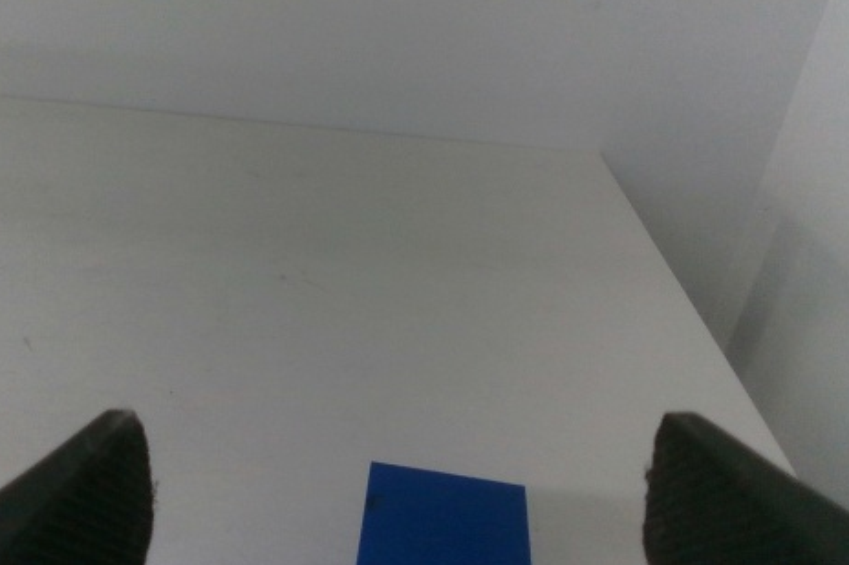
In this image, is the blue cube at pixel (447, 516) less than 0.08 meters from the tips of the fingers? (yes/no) no
